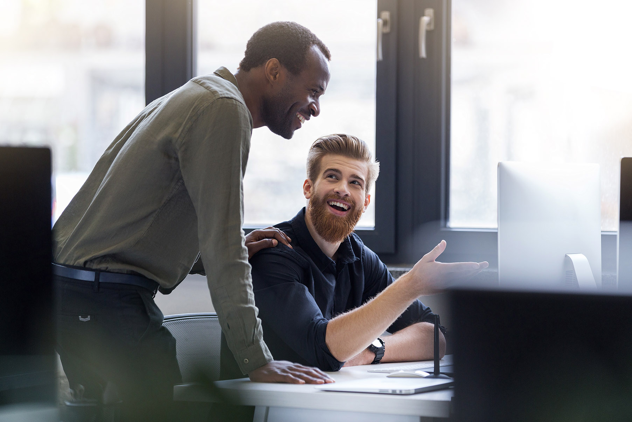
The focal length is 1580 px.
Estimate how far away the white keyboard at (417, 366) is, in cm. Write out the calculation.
Edge pixels: (367, 371), (452, 369)
Real span ~ 17.7 cm
Span in pixels = sqrt((452 - 367)**2 + (371 - 369)**2) = 85 px
Depth = focal length * real span / span in pixels = 1580 * 17.7 / 85 = 329.0 cm
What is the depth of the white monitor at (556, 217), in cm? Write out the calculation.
Edge pixels: (549, 163), (549, 288)
Real span ~ 26.5 cm
Span in pixels = 288 - 163 = 125 px
Depth = focal length * real span / span in pixels = 1580 * 26.5 / 125 = 335.0 cm
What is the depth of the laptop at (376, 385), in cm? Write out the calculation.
Edge pixels: (317, 385), (447, 388)
Real span ~ 24.7 cm
Span in pixels = sqrt((447 - 317)**2 + (388 - 385)**2) = 130 px
Depth = focal length * real span / span in pixels = 1580 * 24.7 / 130 = 300.2 cm
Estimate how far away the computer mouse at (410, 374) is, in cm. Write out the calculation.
Edge pixels: (388, 375), (429, 374)
Real span ~ 8.2 cm
Span in pixels = sqrt((429 - 388)**2 + (375 - 374)**2) = 41 px
Depth = focal length * real span / span in pixels = 1580 * 8.2 / 41 = 316.0 cm
